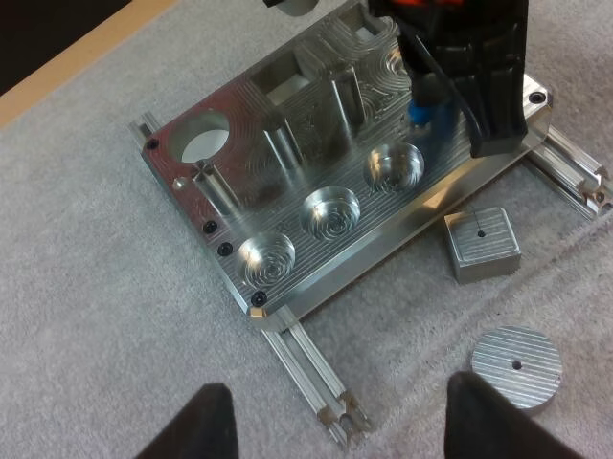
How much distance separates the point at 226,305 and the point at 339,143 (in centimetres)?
14.5

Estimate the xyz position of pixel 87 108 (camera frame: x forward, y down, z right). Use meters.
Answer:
(0.566, -0.127, -0.222)

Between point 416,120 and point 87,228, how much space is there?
0.291 m

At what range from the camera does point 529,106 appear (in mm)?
382

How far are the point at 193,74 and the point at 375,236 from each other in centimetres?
28.4

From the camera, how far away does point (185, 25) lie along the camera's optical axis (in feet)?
1.935

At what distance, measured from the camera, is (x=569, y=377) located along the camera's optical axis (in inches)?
13.98

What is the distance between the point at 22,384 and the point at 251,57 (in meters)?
0.339

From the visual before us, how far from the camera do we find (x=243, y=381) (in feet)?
1.319

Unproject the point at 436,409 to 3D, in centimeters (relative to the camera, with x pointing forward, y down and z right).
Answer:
(36.4, 10.6, 7.3)

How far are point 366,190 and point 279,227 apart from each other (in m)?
0.062

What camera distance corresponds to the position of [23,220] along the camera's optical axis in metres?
0.519

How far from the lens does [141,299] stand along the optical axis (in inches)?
17.80

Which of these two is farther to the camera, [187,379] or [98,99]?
[98,99]

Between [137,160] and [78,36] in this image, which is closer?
[137,160]

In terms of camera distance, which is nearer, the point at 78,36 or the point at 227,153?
the point at 227,153

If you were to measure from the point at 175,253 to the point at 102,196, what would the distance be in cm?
10.1

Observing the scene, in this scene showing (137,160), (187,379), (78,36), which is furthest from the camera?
(78,36)

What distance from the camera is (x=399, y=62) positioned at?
42.5 centimetres

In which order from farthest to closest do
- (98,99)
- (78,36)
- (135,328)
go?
(78,36) → (98,99) → (135,328)

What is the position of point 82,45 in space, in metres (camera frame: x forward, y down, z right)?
(0.617, -0.205, -0.247)

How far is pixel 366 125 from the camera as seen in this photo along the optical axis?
406 millimetres

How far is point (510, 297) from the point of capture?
385mm
